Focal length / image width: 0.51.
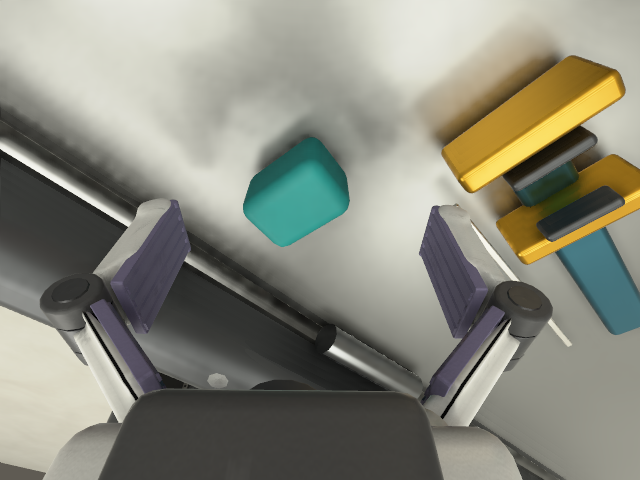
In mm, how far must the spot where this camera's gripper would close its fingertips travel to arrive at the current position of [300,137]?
45

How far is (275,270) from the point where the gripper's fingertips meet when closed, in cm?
7.9

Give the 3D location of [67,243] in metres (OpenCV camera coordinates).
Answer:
(-0.116, 0.002, 0.154)

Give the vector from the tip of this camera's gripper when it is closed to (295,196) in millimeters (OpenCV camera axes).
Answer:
(-4, -12, 0)

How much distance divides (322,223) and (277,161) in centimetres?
3.5

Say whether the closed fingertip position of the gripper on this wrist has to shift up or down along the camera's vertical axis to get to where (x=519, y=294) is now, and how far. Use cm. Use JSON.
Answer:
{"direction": "down", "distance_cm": 2.1}

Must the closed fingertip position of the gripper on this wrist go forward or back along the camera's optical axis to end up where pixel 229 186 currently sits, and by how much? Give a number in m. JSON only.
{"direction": "forward", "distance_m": 0.034}

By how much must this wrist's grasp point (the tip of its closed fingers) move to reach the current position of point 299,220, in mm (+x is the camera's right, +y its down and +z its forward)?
(-3, -3, 8)

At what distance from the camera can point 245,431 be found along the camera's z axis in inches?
1.26

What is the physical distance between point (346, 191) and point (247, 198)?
0.140 ft

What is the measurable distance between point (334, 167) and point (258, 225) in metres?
0.042

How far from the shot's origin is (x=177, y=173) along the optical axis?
16.6 centimetres

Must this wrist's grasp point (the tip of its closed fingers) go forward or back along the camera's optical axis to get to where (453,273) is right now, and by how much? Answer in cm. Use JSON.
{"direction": "back", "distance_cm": 2.6}

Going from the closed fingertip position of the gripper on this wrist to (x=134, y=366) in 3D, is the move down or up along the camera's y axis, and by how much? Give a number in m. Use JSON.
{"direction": "down", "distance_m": 0.034}

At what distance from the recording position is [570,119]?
0.380ft

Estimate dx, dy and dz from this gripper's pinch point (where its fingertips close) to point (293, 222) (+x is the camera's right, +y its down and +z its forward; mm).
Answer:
(-6, -2, 9)

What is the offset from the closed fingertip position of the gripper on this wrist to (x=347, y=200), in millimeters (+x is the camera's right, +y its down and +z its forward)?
(17, -11, 6)

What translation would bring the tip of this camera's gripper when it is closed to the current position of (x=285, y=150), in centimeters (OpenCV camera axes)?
(-1.1, -3.7, 2.2)

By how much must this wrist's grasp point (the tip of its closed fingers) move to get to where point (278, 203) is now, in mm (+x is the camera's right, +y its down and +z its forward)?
(-11, -10, 3)

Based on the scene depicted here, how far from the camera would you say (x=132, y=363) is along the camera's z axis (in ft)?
0.245
